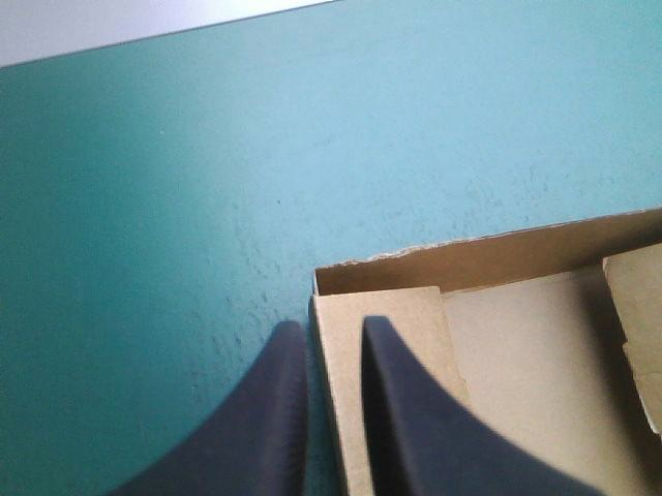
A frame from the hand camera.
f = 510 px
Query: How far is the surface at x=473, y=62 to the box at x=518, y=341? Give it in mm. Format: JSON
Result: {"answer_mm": 254}
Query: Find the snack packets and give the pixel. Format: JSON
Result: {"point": null}
